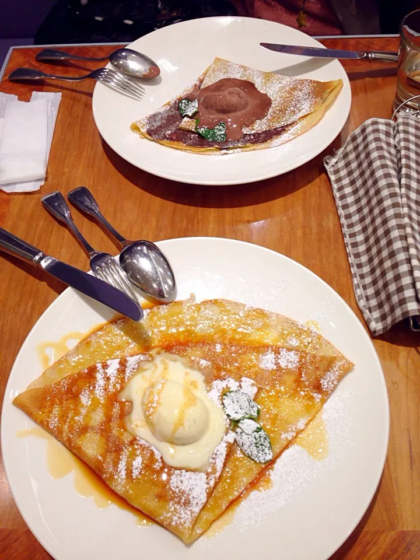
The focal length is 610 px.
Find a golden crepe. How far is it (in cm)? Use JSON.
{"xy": [221, 365], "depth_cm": 47.5}
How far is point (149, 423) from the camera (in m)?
0.452
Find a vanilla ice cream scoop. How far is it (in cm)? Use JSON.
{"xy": [174, 412], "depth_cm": 44.2}
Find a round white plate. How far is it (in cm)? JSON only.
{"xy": [185, 68], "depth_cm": 65.7}
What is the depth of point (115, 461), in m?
0.449
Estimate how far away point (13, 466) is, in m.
0.439
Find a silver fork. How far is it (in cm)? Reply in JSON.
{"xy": [93, 75], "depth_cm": 64.0}
